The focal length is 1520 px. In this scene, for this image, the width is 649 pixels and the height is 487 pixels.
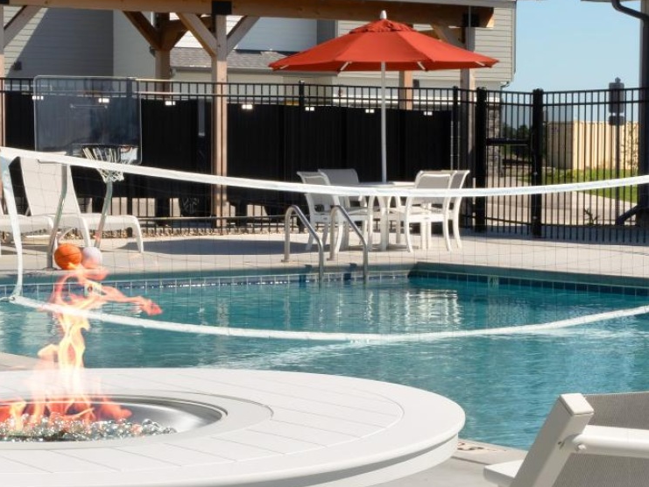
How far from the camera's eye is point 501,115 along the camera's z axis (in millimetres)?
18154

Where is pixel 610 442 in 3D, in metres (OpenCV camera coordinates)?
(0.34, 0.23, 1.78)

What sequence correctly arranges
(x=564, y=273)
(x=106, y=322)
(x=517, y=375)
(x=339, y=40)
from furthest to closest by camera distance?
(x=339, y=40)
(x=564, y=273)
(x=106, y=322)
(x=517, y=375)

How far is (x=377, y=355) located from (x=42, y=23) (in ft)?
72.2

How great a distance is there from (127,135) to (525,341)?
24.0 ft

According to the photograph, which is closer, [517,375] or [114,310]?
[517,375]

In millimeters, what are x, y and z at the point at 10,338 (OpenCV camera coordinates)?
(-1996, 603, 9652)

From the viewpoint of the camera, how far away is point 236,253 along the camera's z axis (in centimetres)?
1460

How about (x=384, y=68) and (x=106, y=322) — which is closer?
(x=106, y=322)

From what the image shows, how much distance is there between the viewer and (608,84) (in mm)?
17784

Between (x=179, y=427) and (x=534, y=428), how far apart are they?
3.93 metres

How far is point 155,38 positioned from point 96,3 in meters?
3.03

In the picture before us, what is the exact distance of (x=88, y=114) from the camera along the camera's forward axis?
51.4 ft

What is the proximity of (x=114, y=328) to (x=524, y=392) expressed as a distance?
3.57 meters

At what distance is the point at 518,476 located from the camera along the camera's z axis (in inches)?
72.5

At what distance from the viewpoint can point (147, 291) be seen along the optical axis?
1247 cm

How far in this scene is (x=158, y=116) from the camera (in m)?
17.2

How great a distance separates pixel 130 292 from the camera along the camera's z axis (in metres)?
12.4

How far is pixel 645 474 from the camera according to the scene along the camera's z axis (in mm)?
1990

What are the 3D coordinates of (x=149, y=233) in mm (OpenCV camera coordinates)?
(-1983, -114, 17192)

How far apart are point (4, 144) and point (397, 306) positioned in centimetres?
614

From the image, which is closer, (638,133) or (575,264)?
(575,264)

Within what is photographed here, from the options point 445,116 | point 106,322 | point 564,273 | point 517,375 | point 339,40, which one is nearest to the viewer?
point 517,375
